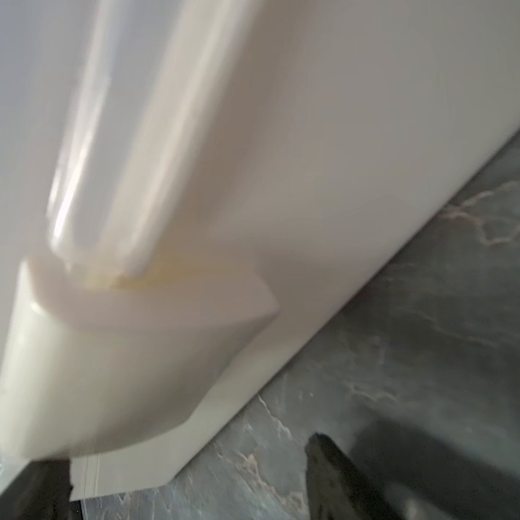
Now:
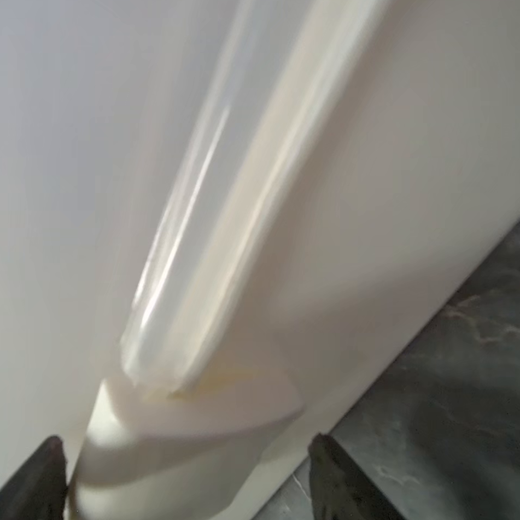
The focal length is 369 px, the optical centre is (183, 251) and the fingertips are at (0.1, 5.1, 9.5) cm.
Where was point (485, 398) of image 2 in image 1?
[482, 306]
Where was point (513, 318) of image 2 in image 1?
out of view
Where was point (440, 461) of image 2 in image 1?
[422, 375]
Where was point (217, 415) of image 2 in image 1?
[174, 312]
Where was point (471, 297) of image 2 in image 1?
[480, 194]
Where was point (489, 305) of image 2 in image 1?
[502, 201]
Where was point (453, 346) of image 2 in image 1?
[450, 251]
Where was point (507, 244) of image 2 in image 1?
out of view
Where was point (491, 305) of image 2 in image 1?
[504, 201]
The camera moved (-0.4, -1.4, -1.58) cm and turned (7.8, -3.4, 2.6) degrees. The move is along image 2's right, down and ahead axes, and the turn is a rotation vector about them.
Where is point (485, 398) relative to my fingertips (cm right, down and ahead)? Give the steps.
Same point in image 1: (482, 306)
Lens distortion: small, but non-square pixels can throw off triangulation
Depth by eye ~ 8.2 cm
Right of the camera ~ 6.8 cm
Down from the camera ~ 3.1 cm
From the fingertips = (right, down, depth) - fingertips = (6.8, 3.1, 8.2) - (0.1, 5.1, 9.5) = (6.7, -2.0, -1.3) cm
Between the fingers? no
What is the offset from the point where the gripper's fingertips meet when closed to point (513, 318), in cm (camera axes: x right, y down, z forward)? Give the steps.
Same point in image 1: out of view, so can't triangulate
Depth by eye ~ 8.0 cm
Right of the camera = (x - centre x) * depth / focal length = (513 - 183) * 8.0 / 369 = 7.2 cm
Down from the camera = (y - centre y) * depth / focal length = (318 - 251) * 8.0 / 369 = 1.5 cm
From the fingertips = (right, down, depth) - fingertips = (7.2, 1.5, 8.0) - (0.1, 5.1, 9.5) = (7.1, -3.6, -1.5) cm
Between the fingers? no
